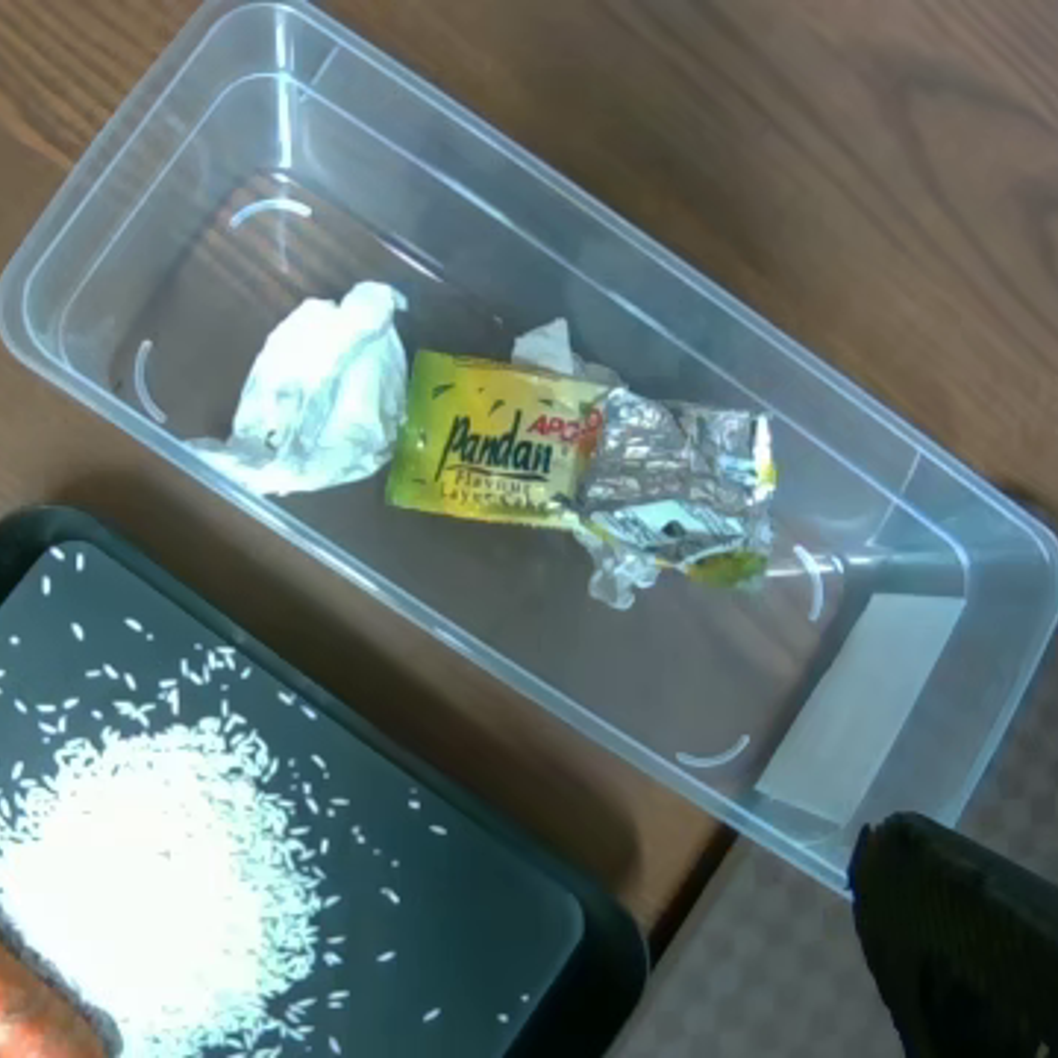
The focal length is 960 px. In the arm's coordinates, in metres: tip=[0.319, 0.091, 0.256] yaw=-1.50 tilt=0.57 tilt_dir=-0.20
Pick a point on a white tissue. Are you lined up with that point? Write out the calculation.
White tissue: pixel (321, 395)
Going straight down, the gripper lands at: (280, 683)
Error right in the picture ~ 0.010 m
Error up in the picture ~ 0.100 m
Picture right, in the arm's axes = (cos(yaw), sin(yaw)) = (cos(-1.50), sin(-1.50)) = (0.071, -0.997)
Picture up, in the arm's axes = (-sin(yaw), cos(yaw)) = (0.997, 0.071)
Move = error right * picture right + error up * picture up = 0.010 * (0.071, -0.997) + 0.100 * (0.997, 0.071) = (0.100, -0.003) m
New position = tip + move = (0.319, 0.091) + (0.100, -0.003) = (0.419, 0.088) m
Length of the move = sqrt(0.100**2 + (-0.003)**2) = 0.100 m
Lined up (within 0.02 m)? 0.100 >= 0.02, so no
